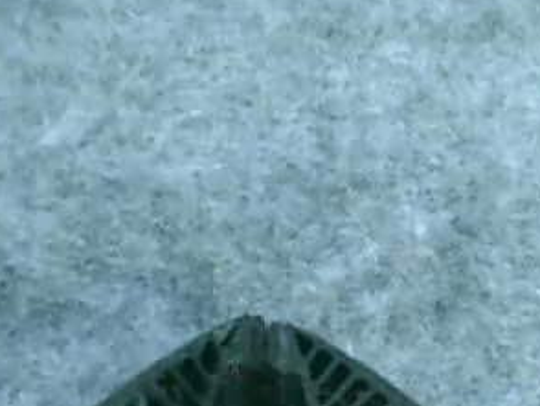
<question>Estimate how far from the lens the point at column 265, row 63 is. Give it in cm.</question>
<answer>15.5</answer>
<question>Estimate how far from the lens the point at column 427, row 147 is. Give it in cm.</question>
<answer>15.6</answer>
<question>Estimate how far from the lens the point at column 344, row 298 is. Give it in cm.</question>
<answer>14.8</answer>
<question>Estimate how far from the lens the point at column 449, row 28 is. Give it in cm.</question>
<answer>16.2</answer>
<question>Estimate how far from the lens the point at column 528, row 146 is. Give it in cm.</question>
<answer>15.9</answer>
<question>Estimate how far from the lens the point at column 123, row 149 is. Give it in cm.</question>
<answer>14.8</answer>
